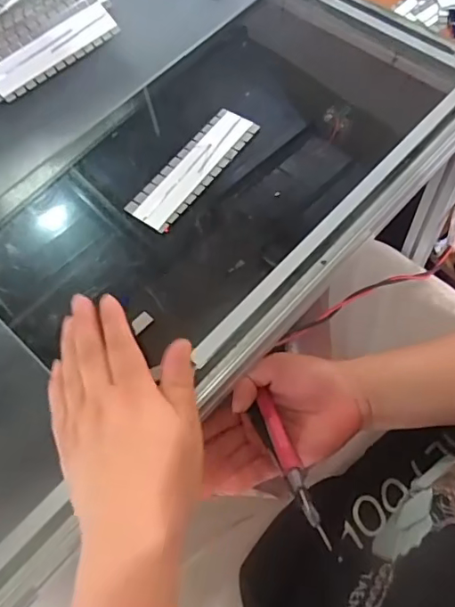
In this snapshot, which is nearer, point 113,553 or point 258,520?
point 113,553

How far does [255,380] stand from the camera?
15.02 inches

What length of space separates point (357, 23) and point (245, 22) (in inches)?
4.25

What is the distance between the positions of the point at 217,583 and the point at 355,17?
52.3cm

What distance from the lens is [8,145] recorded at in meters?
0.44

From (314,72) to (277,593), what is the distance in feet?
1.55

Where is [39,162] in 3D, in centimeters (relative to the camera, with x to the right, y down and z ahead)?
(-15.3, -11.7, 43.4)

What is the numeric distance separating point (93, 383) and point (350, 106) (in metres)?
0.41

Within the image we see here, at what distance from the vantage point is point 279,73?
531 mm

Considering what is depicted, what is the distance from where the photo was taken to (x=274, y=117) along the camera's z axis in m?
0.57

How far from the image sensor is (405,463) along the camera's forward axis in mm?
425

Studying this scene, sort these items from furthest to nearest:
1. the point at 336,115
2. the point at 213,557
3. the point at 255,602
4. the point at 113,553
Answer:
the point at 336,115
the point at 213,557
the point at 255,602
the point at 113,553

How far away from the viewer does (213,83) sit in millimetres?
510

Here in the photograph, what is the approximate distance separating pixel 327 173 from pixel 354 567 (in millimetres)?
414

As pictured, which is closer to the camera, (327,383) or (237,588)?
(327,383)

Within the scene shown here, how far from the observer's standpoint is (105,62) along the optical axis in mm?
485

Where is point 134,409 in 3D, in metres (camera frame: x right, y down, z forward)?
(-0.050, 0.057, 0.293)

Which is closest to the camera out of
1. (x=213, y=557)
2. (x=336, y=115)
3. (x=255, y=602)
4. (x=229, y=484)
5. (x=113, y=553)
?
(x=113, y=553)

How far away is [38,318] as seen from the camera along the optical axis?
37.8 cm

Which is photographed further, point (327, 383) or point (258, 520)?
point (258, 520)

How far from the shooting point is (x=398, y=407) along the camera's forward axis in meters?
0.37

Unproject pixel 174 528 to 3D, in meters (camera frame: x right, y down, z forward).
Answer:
(-0.025, 0.109, 0.267)

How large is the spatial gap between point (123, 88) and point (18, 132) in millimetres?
101
